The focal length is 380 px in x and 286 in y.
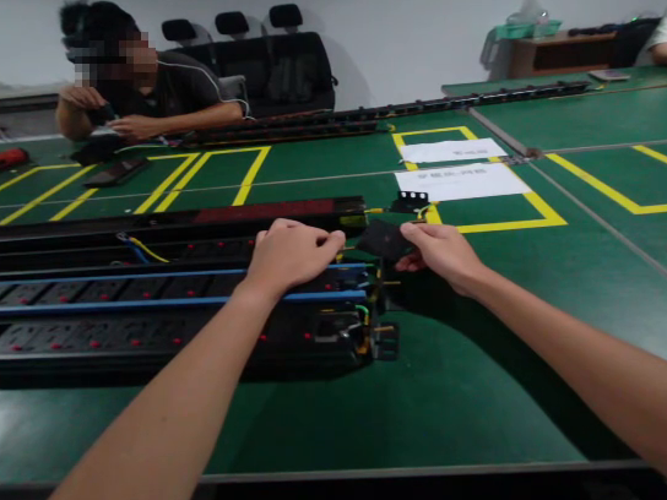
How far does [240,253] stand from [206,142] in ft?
2.182

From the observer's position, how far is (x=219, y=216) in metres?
0.568

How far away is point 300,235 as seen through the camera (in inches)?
17.75

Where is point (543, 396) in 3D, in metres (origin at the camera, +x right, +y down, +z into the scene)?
(0.177, 0.159, 0.347)

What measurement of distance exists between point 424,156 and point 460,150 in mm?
80

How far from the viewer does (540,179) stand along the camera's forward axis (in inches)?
25.39

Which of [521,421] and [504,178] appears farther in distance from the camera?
[504,178]

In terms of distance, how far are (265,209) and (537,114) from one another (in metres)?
0.855

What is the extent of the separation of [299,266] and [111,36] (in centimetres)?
121.3

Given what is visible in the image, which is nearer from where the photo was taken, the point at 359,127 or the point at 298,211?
the point at 298,211

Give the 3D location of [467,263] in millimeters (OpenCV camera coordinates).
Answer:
(140, 17, 403)

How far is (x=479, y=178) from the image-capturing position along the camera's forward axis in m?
0.674

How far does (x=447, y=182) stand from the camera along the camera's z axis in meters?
0.672

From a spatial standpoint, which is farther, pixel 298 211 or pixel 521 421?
pixel 298 211

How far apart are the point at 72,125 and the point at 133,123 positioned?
24.6cm

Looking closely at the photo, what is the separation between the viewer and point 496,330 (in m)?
0.410

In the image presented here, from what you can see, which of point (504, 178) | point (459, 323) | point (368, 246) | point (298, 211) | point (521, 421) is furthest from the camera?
point (504, 178)

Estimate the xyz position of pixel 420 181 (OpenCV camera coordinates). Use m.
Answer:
(0.164, -0.173, 0.692)

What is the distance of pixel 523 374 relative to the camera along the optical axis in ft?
1.195

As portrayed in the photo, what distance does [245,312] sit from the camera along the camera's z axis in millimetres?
366

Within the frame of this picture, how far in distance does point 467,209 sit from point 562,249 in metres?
0.158

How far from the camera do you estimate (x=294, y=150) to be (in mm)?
905

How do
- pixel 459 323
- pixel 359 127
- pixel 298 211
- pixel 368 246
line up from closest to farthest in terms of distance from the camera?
pixel 459 323, pixel 368 246, pixel 298 211, pixel 359 127
